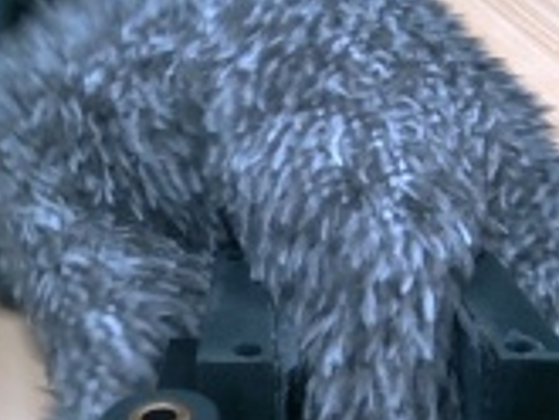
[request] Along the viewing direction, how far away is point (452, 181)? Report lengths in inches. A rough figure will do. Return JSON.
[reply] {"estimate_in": 4}
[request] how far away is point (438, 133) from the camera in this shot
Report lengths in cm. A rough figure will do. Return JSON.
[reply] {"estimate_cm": 10}
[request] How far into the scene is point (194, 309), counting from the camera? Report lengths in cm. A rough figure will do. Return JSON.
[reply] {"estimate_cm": 9}
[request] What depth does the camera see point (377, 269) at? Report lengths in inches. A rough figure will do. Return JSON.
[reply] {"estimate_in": 3}
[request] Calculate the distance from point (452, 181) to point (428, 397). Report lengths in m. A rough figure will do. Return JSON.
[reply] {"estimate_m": 0.03}
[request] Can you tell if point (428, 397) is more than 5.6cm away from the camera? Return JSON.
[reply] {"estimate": true}
